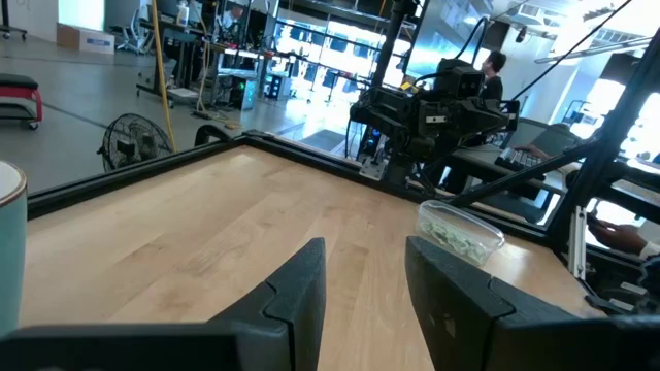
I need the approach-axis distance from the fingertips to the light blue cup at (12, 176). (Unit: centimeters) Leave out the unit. 9.9
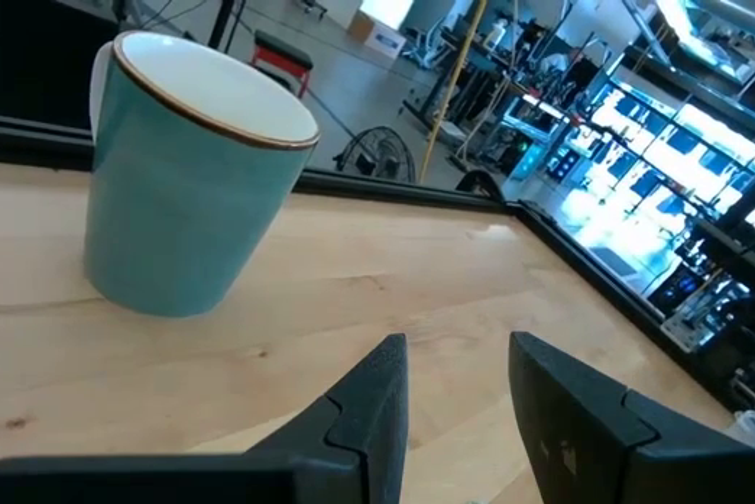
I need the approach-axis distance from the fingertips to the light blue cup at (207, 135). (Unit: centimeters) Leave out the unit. 10.3
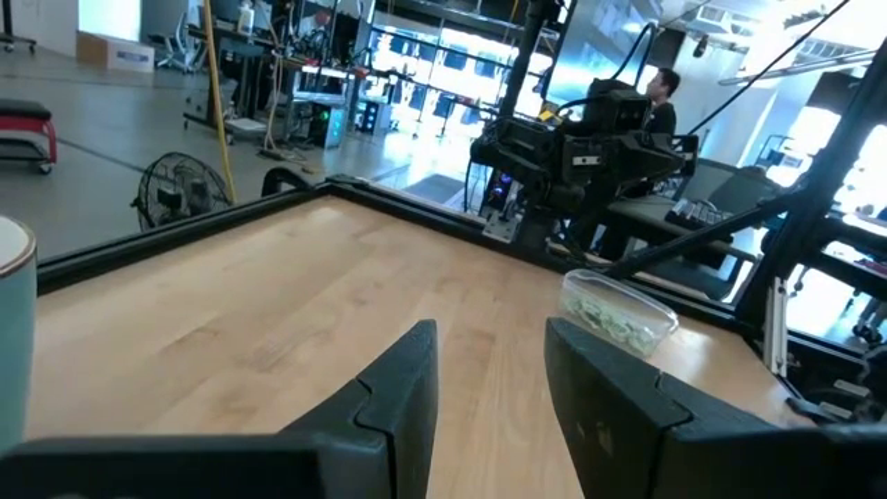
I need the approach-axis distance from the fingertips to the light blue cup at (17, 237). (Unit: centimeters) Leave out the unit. 10.1
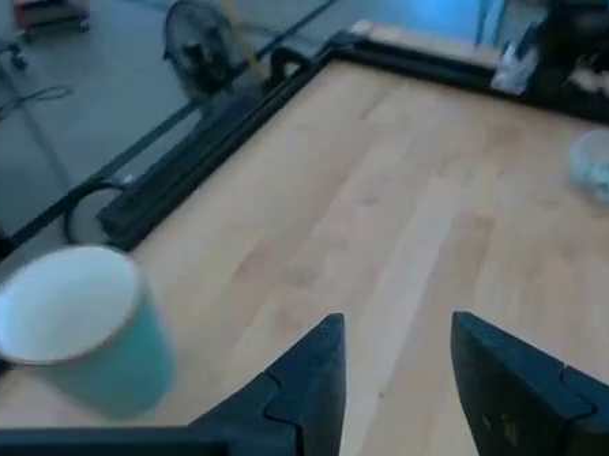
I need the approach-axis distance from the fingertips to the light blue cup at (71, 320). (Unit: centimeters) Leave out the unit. 15.1
